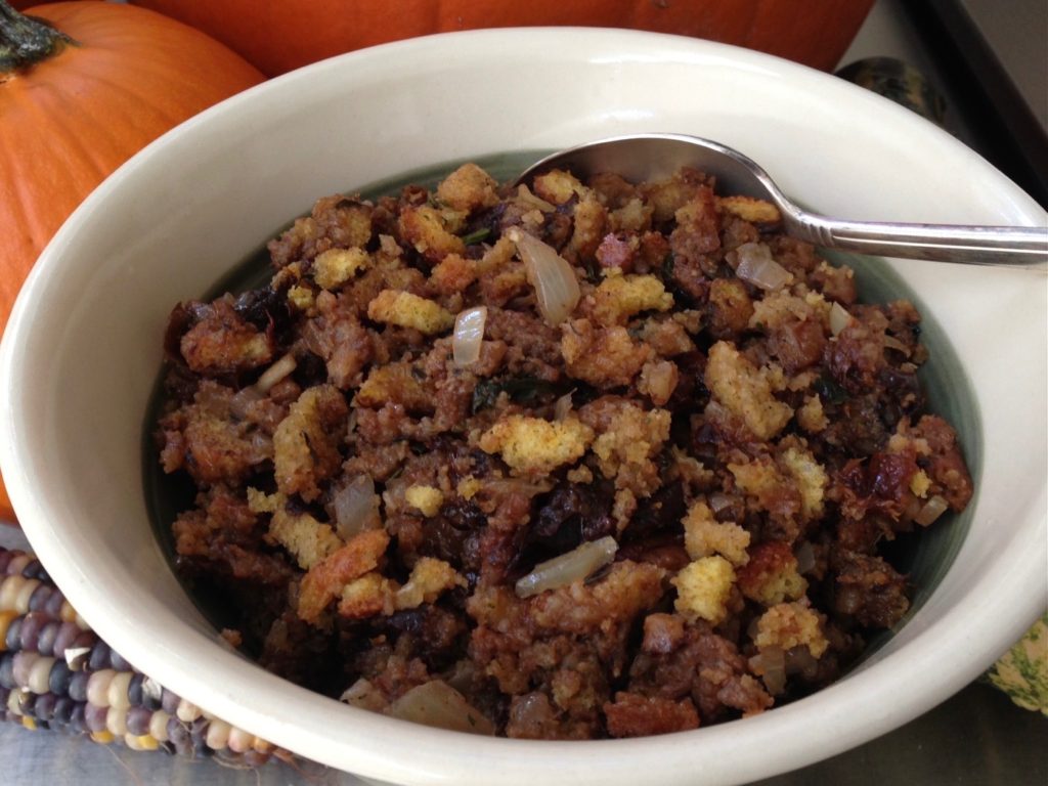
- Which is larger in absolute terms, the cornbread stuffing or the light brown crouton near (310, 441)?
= cornbread stuffing
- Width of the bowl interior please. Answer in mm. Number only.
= 208
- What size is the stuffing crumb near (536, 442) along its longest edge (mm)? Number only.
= 27
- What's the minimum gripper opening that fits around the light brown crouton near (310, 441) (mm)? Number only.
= 16
